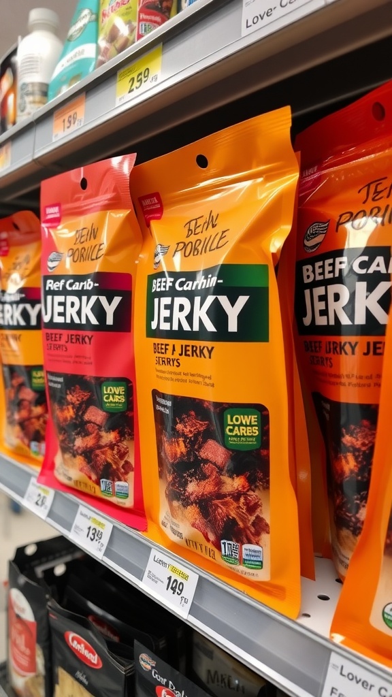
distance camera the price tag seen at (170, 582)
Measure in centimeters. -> Approx. 30.8 cm
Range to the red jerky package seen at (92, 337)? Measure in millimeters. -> Approx. 373 mm
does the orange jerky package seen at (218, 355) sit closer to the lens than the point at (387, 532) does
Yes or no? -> No
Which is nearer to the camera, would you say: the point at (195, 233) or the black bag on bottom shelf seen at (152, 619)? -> The point at (195, 233)
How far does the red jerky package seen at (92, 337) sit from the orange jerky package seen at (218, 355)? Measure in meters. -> Approx. 0.109 m
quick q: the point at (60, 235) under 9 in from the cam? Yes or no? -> No
